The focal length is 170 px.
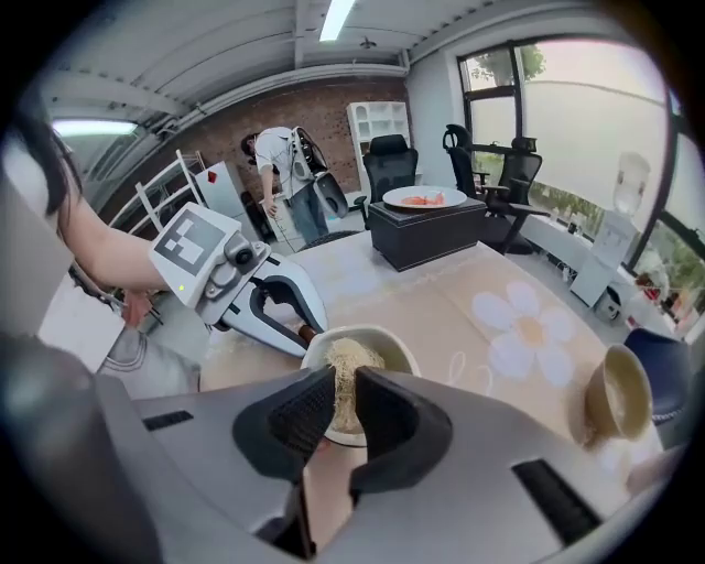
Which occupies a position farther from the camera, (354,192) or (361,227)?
(354,192)

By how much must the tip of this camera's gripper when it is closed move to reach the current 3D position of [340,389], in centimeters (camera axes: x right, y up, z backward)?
(0.2, -2.1, -0.1)

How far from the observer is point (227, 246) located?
5.35 inches

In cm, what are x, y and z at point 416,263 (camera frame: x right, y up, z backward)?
(12.6, 4.0, -29.1)

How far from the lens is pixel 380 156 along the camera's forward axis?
4.273 feet

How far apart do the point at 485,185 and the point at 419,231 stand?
146.7cm

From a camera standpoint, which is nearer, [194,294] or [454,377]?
[194,294]

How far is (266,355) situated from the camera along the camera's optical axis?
21.4 cm

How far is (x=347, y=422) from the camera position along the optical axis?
0.107 meters

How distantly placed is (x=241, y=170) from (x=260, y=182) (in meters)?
0.391

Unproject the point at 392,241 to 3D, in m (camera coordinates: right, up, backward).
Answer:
(0.075, 0.074, -0.270)

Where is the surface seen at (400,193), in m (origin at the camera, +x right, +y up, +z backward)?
(0.107, 0.189, -0.306)

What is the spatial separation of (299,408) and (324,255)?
1.152 feet

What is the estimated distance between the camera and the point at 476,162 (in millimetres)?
1887

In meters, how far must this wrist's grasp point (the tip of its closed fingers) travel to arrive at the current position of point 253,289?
0.116

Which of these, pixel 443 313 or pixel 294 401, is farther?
pixel 443 313

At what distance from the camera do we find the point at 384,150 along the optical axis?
4.095 ft

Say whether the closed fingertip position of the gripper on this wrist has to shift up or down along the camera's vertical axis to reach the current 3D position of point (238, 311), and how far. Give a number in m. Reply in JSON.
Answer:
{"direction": "up", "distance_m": 0.028}

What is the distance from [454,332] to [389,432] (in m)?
0.164

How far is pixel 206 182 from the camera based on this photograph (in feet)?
5.594

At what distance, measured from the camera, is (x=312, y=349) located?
139 millimetres

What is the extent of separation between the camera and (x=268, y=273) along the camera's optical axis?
0.556ft

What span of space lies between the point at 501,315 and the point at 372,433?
227 mm

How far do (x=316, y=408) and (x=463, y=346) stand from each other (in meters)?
0.178

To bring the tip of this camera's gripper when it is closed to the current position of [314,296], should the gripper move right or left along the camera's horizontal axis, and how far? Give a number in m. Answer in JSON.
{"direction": "left", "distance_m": 0.029}

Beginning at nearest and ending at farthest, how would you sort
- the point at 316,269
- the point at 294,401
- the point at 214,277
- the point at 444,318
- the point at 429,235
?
the point at 294,401
the point at 214,277
the point at 444,318
the point at 429,235
the point at 316,269

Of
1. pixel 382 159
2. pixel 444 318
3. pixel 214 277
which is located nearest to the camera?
pixel 214 277
